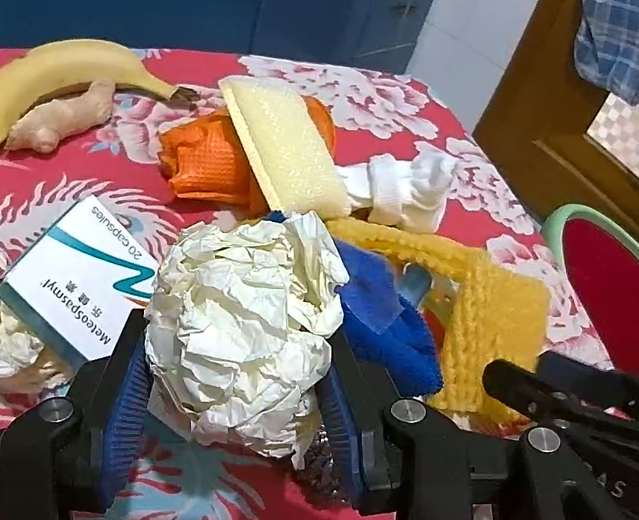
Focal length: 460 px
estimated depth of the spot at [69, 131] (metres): 0.244
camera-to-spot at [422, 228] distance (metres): 0.274
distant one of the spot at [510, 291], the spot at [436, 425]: spot at [510, 291]
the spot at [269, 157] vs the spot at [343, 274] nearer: spot at [343, 274]
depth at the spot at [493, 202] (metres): 0.352
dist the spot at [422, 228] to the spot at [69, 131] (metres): 0.225
